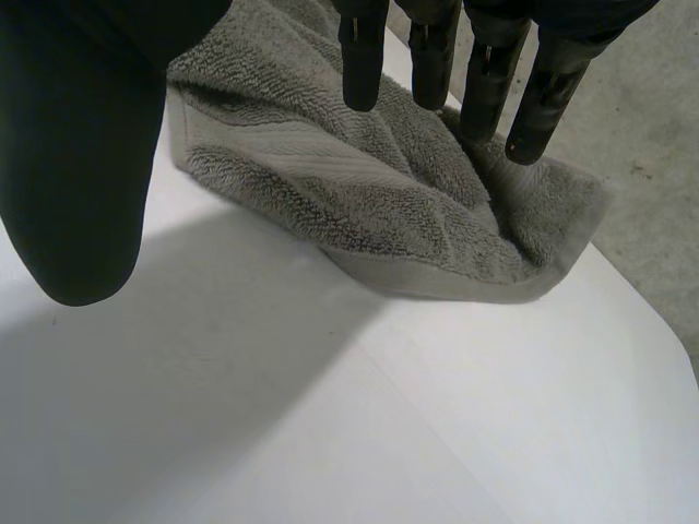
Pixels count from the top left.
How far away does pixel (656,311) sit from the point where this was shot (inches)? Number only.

24.6

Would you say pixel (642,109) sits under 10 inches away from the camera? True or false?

False

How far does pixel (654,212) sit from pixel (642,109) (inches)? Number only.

5.5

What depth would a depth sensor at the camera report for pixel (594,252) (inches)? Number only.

24.0

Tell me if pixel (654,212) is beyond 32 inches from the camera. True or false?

False

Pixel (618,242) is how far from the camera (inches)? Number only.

24.4

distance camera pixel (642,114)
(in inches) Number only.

21.9

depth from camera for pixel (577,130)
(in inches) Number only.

23.6

